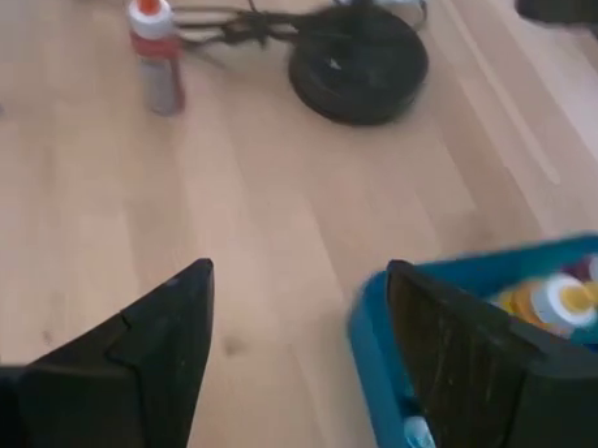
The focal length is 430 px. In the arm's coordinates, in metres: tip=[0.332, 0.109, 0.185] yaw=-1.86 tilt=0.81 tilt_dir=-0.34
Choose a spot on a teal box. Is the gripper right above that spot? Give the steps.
Teal box: pixel (474, 271)
Where the gripper would land: (264, 367)
Offset right in the image ≈ 0.138 m
Offset up in the image ≈ 0.059 m
Image right, in the arm's axes = (cos(yaw), sin(yaw)) = (cos(-1.86), sin(-1.86)) = (-0.285, -0.958)
Image up, in the arm's axes = (-sin(yaw), cos(yaw)) = (0.958, -0.285)
Move = offset right × image right + offset up × image up = 0.138 × (-0.285, -0.958) + 0.059 × (0.958, -0.285) = (0.017, -0.149) m
Goal = tip + move = (0.332, 0.109) + (0.017, -0.149) = (0.349, -0.040) m
Length of the move = √(0.017² + (-0.149)²) = 0.150 m
Lined up (within 0.02 m)? 0.150 ≥ 0.02, so no
